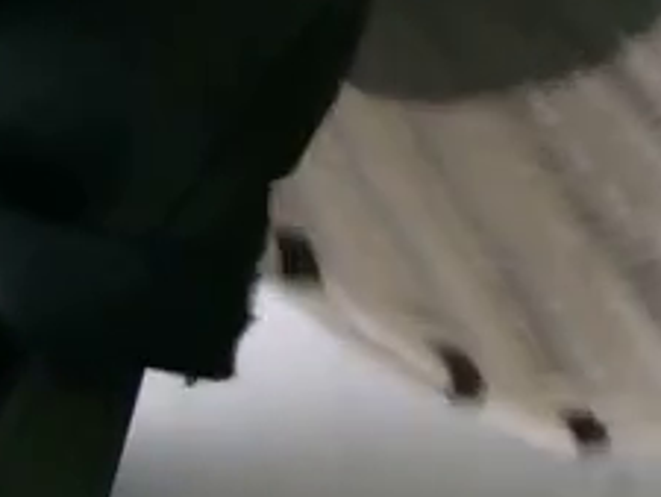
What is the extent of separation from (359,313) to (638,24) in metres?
0.183

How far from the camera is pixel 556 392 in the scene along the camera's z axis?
19.0 cm

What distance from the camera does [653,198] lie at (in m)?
0.247

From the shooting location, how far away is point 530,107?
0.295 meters

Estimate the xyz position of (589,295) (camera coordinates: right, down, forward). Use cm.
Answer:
(6.2, 1.1, 22.1)

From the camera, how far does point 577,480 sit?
83.2 cm

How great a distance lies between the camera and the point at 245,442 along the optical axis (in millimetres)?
729

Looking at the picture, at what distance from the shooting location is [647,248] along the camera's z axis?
0.234m

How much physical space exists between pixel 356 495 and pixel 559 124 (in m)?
0.549

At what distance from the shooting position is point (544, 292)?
0.220m

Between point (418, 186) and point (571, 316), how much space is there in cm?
5.5

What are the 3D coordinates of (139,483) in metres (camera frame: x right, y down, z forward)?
(-0.133, 0.168, 0.721)

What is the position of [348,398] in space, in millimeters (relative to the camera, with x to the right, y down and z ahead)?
(16, 112, 734)

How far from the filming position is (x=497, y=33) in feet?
1.103

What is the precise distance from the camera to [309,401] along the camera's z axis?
2.379 ft
